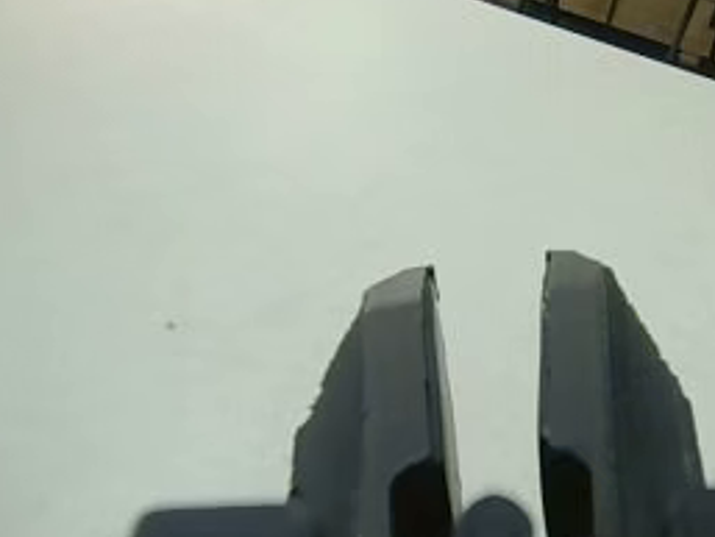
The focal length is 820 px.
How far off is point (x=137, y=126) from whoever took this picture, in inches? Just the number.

17.3

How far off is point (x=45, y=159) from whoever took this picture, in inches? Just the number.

15.8

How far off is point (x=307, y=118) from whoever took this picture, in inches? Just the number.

18.4

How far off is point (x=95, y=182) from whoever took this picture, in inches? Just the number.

15.4

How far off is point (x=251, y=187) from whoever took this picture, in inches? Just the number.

15.8

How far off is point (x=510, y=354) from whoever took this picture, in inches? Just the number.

12.3

